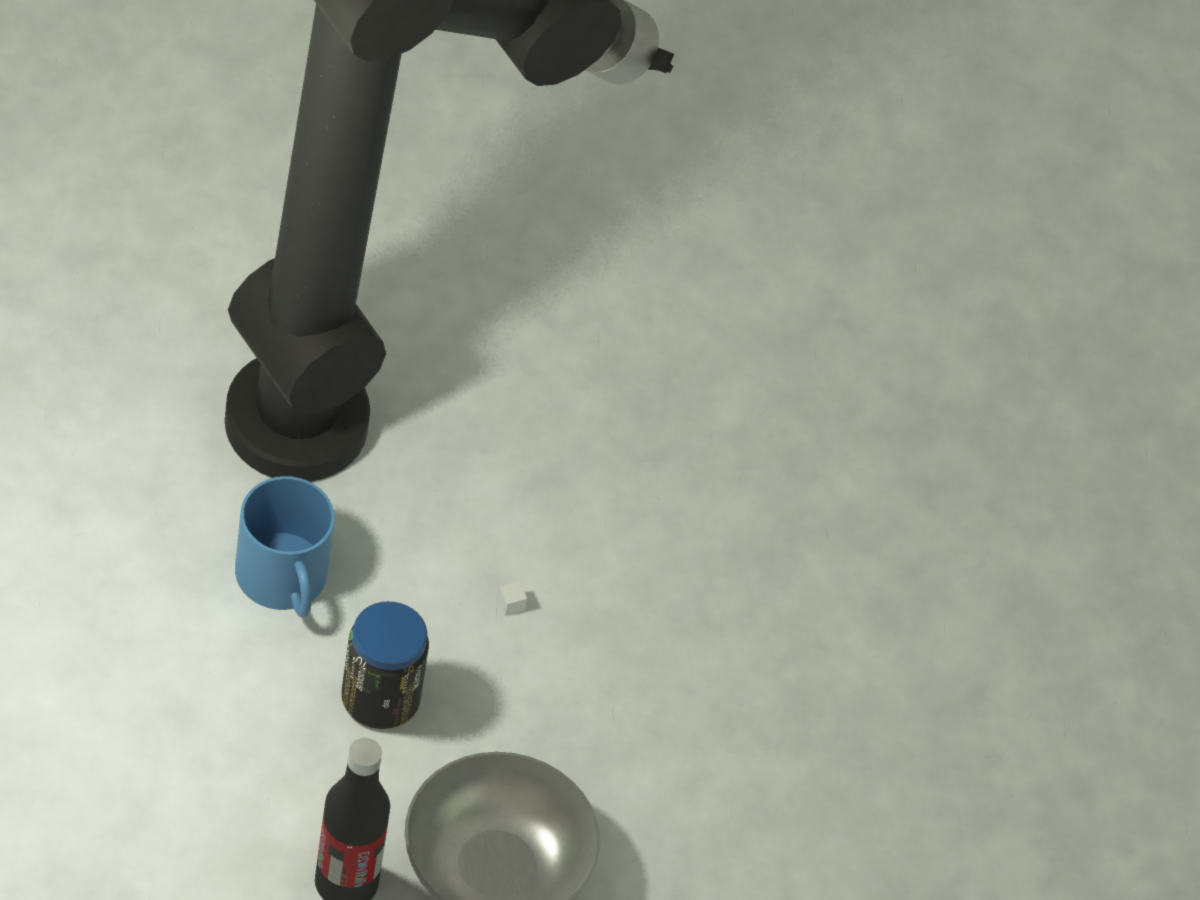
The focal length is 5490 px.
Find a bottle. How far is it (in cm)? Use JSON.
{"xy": [354, 828], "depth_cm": 500.1}
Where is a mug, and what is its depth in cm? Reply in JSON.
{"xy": [284, 544], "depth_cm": 533.6}
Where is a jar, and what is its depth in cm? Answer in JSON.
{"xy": [385, 665], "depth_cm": 514.0}
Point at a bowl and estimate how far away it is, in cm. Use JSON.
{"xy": [501, 831], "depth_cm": 517.9}
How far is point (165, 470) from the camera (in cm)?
537.5
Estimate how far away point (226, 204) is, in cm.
556.9
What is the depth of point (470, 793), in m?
5.179
